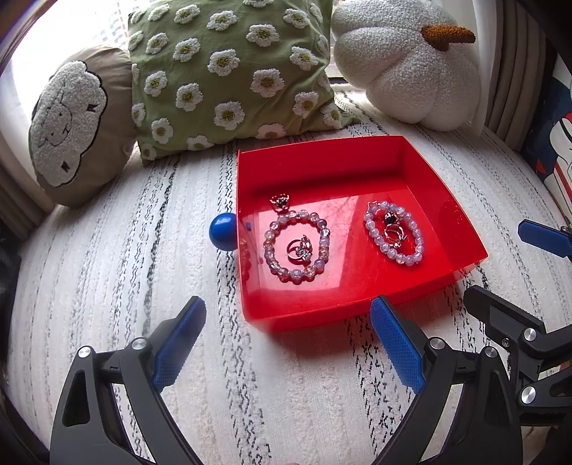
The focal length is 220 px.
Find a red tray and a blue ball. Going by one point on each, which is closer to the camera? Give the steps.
Red tray: at (332, 178), depth ≈ 26.0 cm
Blue ball: at (223, 226), depth ≈ 18.1 cm
Compare the depths: 18.1 < 26.0
Closer: blue ball
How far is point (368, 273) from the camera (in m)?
0.191
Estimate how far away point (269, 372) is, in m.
0.154
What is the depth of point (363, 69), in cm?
28.6
